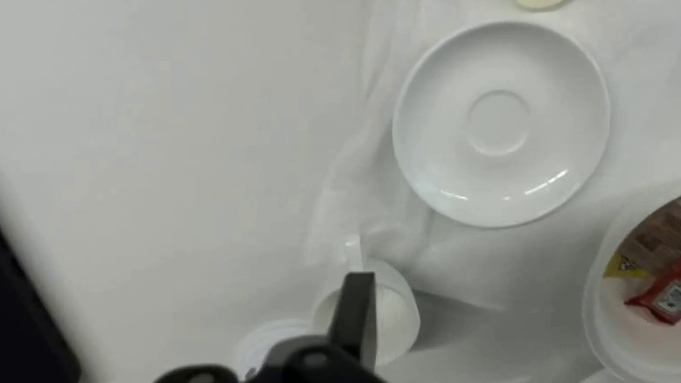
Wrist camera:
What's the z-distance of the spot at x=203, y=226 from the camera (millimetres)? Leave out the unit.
397
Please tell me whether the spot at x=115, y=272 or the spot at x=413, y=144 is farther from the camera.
spot at x=115, y=272
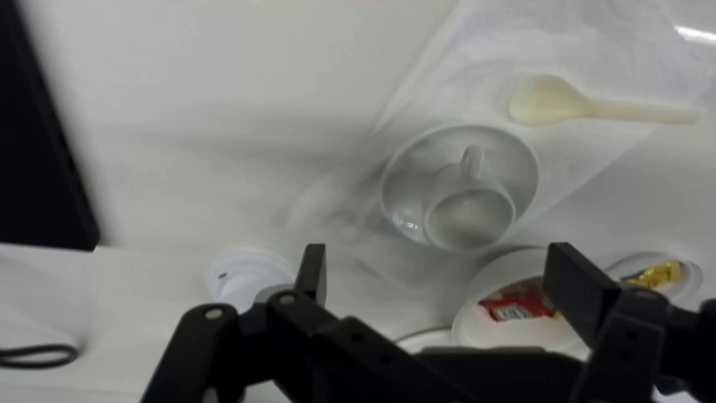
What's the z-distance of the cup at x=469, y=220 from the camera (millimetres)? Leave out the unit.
340
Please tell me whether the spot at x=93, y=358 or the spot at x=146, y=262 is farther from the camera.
spot at x=93, y=358
